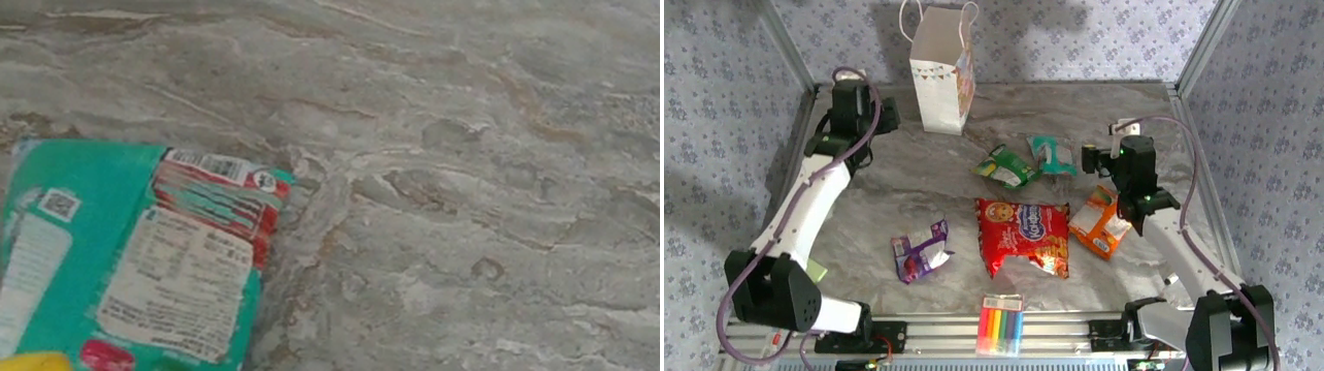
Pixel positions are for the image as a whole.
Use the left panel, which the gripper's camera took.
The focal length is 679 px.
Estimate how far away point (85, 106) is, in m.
0.357
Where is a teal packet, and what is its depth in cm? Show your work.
Position in the image: (133, 298)
Endpoints: (3, 272), (254, 326)
Size in the image = √((254 − 3)² + (326 − 272)²) = 257 px
Actual size ≈ 9.2 cm
Depth = focal length × actual size ÷ size in the image = 679 × 9.2 ÷ 257 = 24.3 cm
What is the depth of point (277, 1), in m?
0.414
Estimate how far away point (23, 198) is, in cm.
25.5
